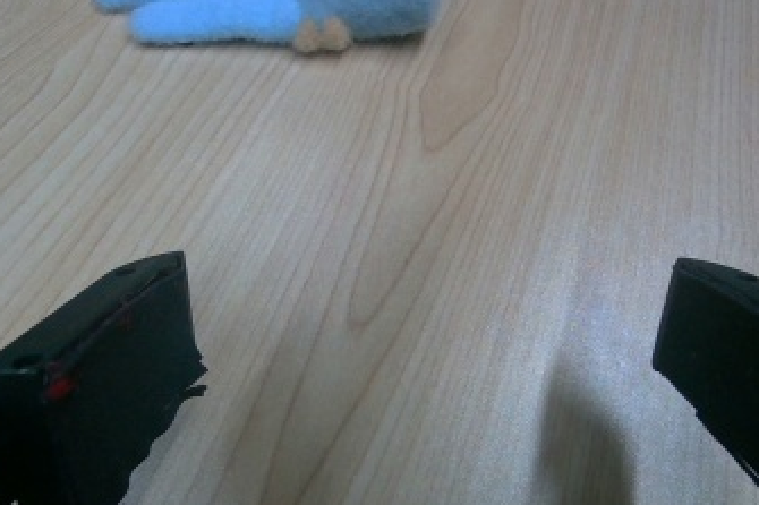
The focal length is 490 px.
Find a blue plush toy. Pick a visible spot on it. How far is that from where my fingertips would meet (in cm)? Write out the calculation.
Where the fingertips would meet: pixel (420, 291), depth ≈ 11.4 cm
Blue plush toy: pixel (313, 16), depth ≈ 15.9 cm
Forward = object depth − fingertip depth = 15.9 − 11.4 = 4.5 cm
Right of the fingertips ≈ -3.1 cm
Down from the fingertips ≈ -8.6 cm
Straight-line distance = √(forward² + right² + down²) = √(4.5² + (-3.1)² + (-8.6)²) = 10.2 cm
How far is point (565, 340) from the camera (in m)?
0.115
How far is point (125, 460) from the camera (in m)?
0.070
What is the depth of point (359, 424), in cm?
10.6
